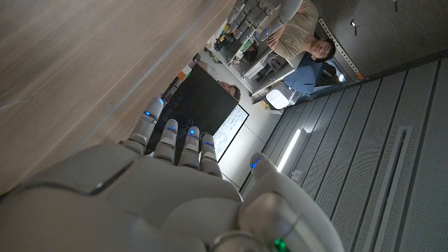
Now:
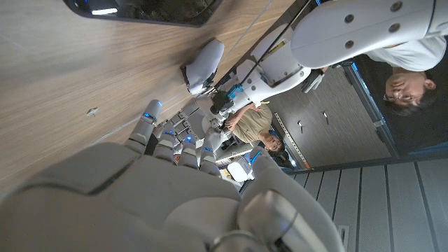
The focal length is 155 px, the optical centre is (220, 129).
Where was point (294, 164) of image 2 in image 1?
[342, 79]
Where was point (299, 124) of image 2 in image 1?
[352, 24]
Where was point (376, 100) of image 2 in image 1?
out of view
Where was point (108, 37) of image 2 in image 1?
out of view
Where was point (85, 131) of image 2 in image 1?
[173, 21]
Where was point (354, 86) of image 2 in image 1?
out of view
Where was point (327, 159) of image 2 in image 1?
[388, 62]
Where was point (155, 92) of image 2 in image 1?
out of view
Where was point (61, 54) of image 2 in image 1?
out of view
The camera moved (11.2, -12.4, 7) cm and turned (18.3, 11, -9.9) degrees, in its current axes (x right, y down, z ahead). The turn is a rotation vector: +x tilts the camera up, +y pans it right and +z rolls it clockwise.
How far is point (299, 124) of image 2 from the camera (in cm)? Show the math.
In image 1: (352, 24)
Lens distortion: small, but non-square pixels can throw off triangulation
Estimated depth ≈ 184.4 cm
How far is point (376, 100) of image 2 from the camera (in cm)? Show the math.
In image 1: out of view, so can't triangulate
Estimated depth ≈ 131.1 cm
